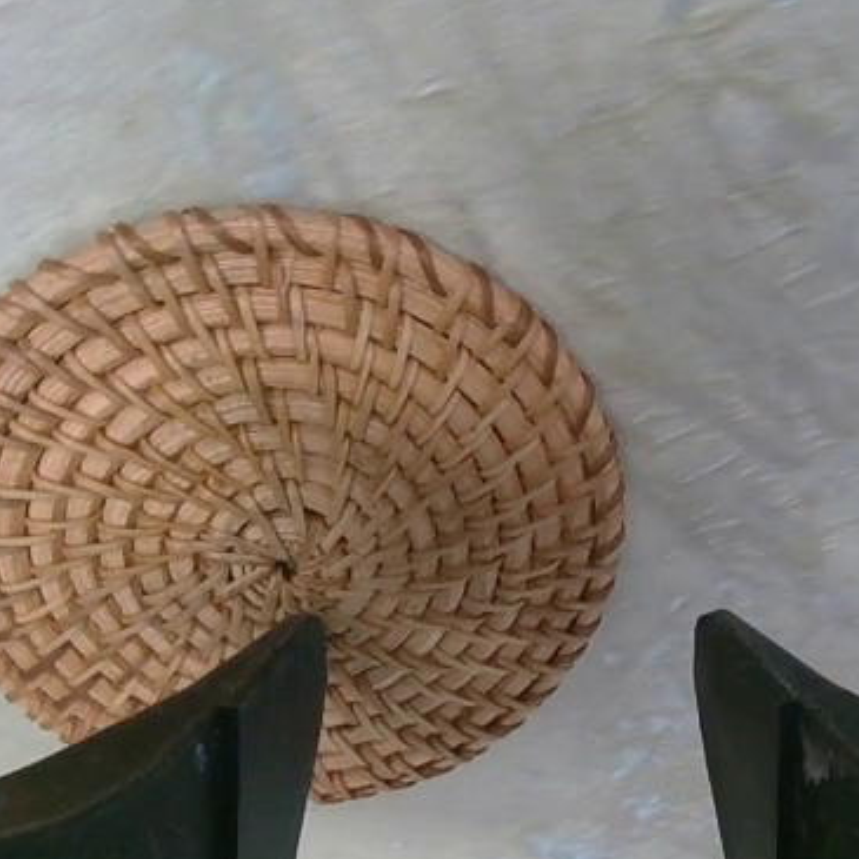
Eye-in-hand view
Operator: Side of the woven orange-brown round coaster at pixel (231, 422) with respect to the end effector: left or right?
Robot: left
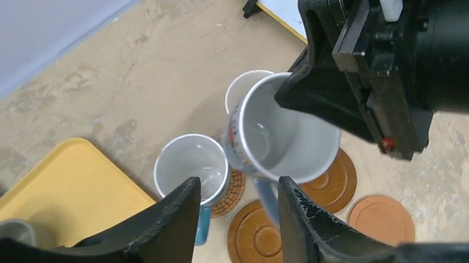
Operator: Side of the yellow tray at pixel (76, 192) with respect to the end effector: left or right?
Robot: left
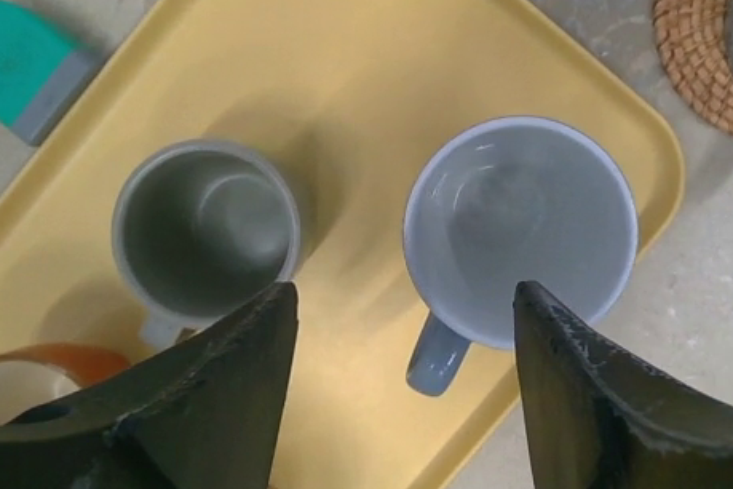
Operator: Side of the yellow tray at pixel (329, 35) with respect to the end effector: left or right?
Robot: left
